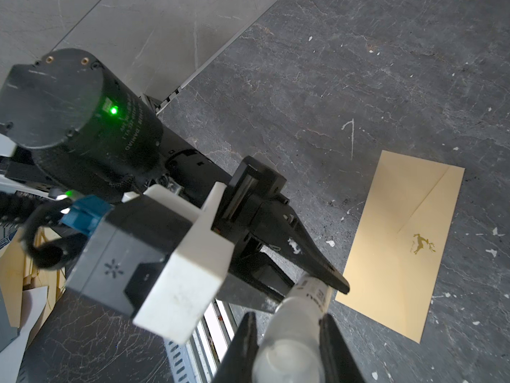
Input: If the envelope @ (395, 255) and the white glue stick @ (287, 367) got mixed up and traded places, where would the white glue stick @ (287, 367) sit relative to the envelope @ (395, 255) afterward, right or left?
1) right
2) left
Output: 1
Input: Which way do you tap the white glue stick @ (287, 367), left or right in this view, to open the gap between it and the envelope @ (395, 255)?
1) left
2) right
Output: 1
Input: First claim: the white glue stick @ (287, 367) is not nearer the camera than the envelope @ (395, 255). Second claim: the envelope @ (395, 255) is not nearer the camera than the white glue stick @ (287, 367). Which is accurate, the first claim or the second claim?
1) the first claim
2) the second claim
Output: 2
